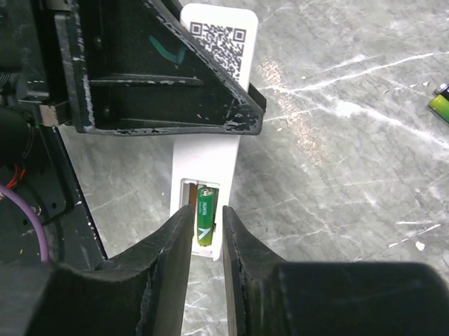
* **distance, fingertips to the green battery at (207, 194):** 20 mm
